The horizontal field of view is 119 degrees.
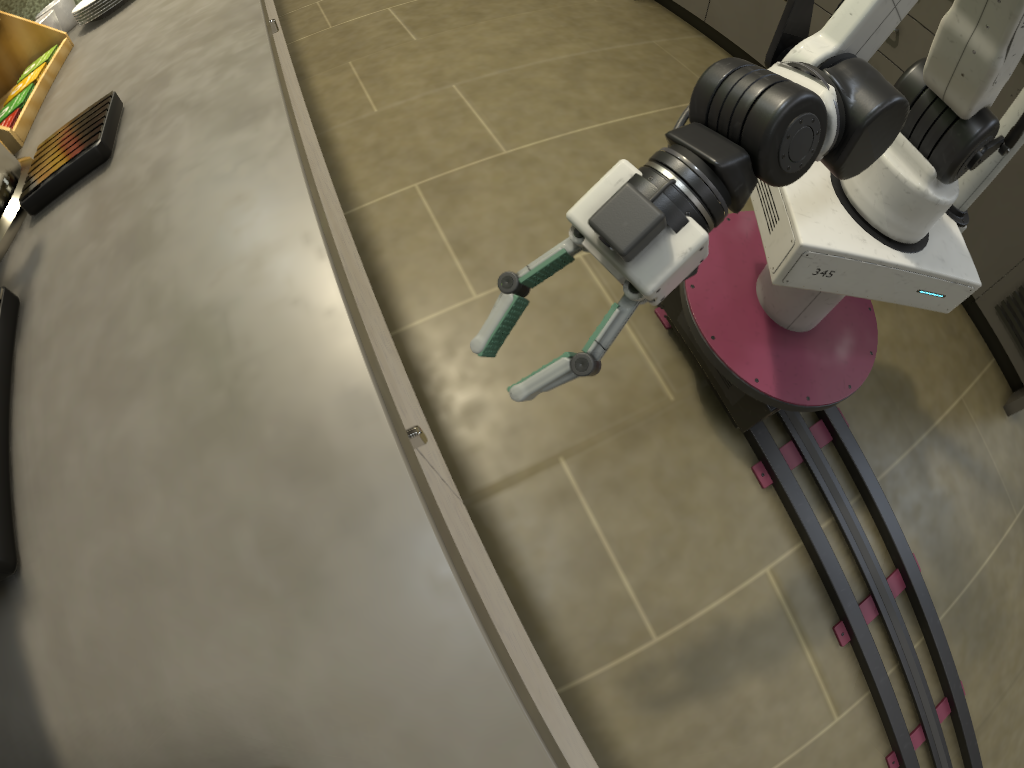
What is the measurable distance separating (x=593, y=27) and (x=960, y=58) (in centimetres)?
187.9

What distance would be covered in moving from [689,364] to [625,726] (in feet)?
2.733

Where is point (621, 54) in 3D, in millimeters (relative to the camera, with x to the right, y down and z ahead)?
(438, -1319, 1634)

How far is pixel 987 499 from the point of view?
94.6 cm

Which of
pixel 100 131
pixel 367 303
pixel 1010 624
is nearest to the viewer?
pixel 100 131

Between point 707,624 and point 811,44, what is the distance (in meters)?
1.019

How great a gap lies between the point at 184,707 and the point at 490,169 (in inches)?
57.44

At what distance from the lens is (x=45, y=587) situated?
15.6cm

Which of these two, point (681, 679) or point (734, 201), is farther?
point (681, 679)

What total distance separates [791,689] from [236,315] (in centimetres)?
121.3

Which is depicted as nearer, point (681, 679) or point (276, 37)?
point (681, 679)

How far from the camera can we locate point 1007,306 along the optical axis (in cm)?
95.5

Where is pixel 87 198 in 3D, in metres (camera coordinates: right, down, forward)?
(-0.322, -0.141, 0.256)

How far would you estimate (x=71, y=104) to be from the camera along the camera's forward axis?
0.330 m

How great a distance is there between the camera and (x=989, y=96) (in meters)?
0.302

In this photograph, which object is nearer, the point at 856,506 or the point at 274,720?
the point at 274,720

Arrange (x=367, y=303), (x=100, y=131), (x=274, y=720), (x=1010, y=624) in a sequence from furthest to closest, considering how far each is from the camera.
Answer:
(x=1010, y=624), (x=367, y=303), (x=100, y=131), (x=274, y=720)

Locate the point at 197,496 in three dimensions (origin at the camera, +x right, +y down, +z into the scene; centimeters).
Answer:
(-13.4, 4.8, 17.6)

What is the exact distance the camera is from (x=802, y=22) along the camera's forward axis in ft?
0.874

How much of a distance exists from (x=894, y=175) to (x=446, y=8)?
7.141 ft

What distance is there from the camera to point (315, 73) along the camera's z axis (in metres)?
1.655

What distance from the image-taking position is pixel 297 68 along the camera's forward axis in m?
1.686

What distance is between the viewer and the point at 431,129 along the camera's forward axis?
1.459 metres
